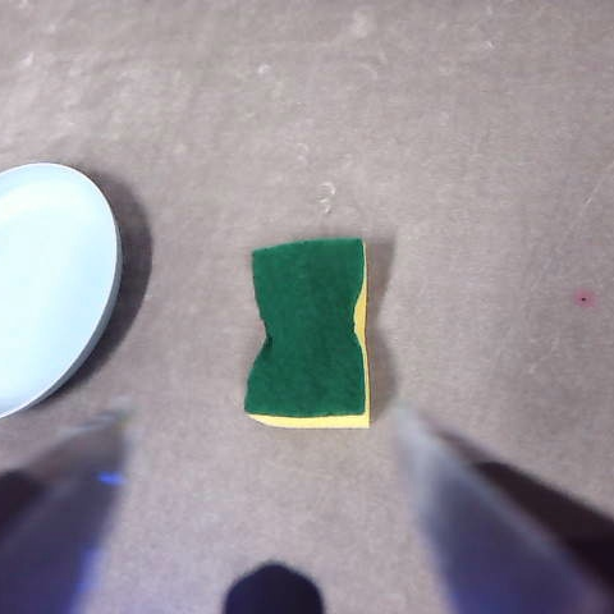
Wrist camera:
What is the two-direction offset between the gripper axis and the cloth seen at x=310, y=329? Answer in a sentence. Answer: The gripper should go 25 millimeters right and 51 millimeters down.
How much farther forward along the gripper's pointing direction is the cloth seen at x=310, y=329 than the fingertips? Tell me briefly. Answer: Estimated 168 millimeters.
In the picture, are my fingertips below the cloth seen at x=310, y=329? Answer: Yes.
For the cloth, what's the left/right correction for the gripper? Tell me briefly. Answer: Approximately 25 millimeters right.
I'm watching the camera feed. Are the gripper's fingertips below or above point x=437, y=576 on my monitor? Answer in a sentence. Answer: The gripper's fingertips appear above point x=437, y=576 in the image.
